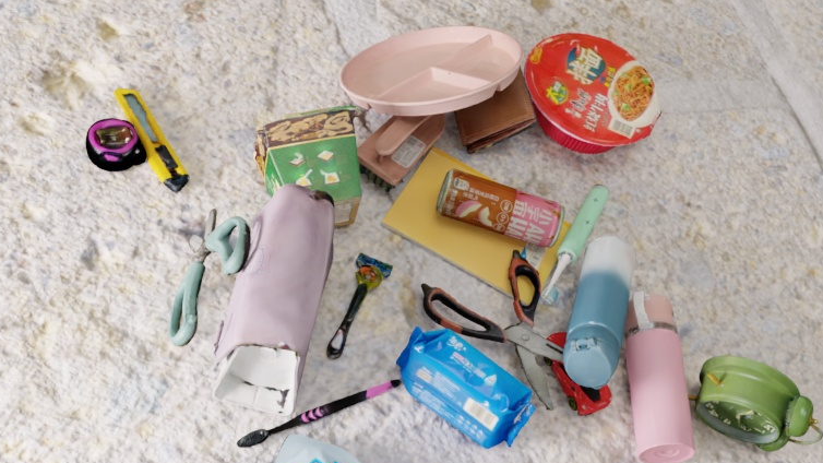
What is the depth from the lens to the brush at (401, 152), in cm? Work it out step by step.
Edges: (444, 114), (381, 182)
Real size across the line of sight ≈ 11.3 cm
Size in the image = √((444 − 381)² + (182 − 114)²) = 93 px
Focal length ≈ 1000 px
Depth = focal length × real size / size in the image = 1000 × 11.3 / 93 = 121.5 cm
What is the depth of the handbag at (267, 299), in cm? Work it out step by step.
Edges: (306, 187), (249, 408)
Real size across the line of sight ≈ 23.2 cm
Size in the image = √((306 − 249)² + (408 − 187)²) = 228 px
Depth = focal length × real size / size in the image = 1000 × 23.2 / 228 = 101.8 cm
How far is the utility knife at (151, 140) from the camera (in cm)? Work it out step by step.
Edges: (118, 88), (180, 190)
Real size across the line of sight ≈ 13.5 cm
Size in the image = √((180 − 118)² + (190 − 88)²) = 119 px
Depth = focal length × real size / size in the image = 1000 × 13.5 / 119 = 113.4 cm
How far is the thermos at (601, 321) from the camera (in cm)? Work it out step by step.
Edges: (616, 236), (584, 386)
Real size across the line of sight ≈ 17.6 cm
Size in the image = √((616 − 584)² + (386 − 236)²) = 153 px
Depth = focal length × real size / size in the image = 1000 × 17.6 / 153 = 115.0 cm
